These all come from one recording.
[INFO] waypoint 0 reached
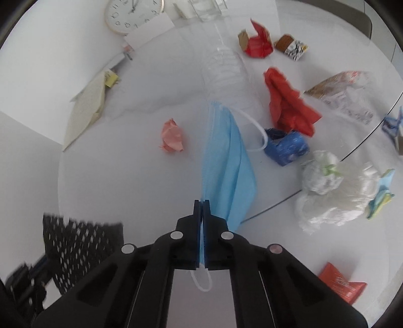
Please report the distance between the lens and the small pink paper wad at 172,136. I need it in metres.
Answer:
0.204 m
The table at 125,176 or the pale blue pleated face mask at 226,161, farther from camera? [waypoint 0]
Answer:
the table
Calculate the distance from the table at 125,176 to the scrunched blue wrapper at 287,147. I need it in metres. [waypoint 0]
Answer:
0.242 m
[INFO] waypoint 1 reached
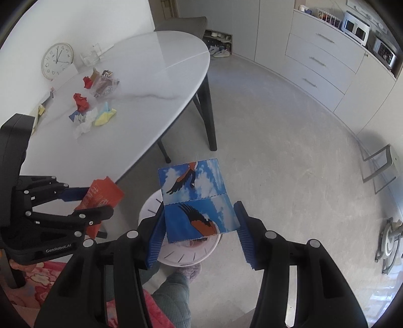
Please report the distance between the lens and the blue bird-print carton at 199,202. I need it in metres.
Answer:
0.104 m
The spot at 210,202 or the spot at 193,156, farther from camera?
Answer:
the spot at 193,156
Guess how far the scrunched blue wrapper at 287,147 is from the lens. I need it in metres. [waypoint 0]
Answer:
0.136 m
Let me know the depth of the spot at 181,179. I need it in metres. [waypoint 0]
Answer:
0.201 m
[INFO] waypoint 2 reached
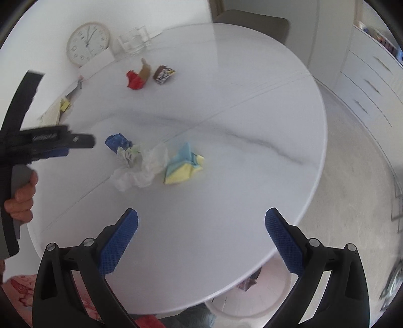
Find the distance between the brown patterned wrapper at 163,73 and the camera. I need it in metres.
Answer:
0.336 m
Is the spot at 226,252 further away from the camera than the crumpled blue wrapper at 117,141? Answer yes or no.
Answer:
no
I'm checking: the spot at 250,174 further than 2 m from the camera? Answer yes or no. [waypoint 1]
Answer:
no
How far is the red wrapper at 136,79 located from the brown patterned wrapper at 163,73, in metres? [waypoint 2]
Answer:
0.074 m
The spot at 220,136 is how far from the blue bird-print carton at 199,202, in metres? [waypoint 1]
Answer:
1.131 m
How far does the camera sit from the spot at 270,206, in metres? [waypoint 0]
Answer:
0.151 m
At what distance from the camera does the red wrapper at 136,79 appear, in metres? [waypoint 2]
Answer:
0.327 m
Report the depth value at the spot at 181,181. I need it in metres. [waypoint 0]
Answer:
0.200 m
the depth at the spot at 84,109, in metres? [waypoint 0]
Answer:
0.404 m
